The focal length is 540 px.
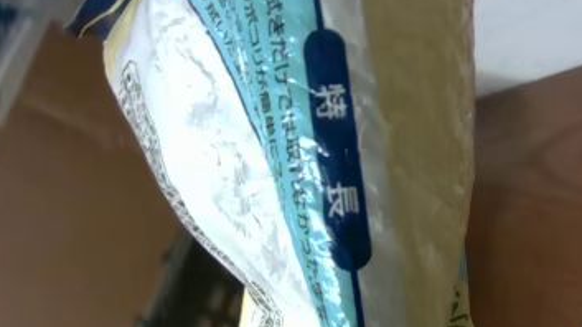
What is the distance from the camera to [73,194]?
3.080 ft

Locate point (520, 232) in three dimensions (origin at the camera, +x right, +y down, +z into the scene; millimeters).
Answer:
(221, 66, 487)

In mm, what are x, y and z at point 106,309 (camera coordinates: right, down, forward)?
(-304, 246, 941)

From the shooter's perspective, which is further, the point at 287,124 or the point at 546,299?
the point at 546,299

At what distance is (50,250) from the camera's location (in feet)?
3.05

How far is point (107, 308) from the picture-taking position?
3.089 ft

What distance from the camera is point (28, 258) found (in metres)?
0.92

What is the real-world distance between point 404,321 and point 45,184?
957 mm

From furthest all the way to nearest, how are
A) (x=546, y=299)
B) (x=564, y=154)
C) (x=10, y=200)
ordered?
(x=10, y=200) > (x=564, y=154) > (x=546, y=299)

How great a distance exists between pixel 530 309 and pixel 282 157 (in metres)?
0.43

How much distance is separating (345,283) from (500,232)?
0.50 metres

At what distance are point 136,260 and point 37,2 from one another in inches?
17.48

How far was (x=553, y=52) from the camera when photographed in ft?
1.65

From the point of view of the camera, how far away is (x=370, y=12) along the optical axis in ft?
0.22

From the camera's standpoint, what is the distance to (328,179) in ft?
0.22

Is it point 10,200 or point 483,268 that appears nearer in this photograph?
point 483,268

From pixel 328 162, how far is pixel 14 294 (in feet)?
3.22

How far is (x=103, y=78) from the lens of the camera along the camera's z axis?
95.6 cm

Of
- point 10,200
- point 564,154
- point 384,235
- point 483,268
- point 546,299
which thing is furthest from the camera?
point 10,200

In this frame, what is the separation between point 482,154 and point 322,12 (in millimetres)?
595

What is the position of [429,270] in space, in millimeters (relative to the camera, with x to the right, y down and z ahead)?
(18, 14, 68)

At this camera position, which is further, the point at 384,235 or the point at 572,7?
the point at 572,7

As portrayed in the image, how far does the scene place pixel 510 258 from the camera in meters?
0.49
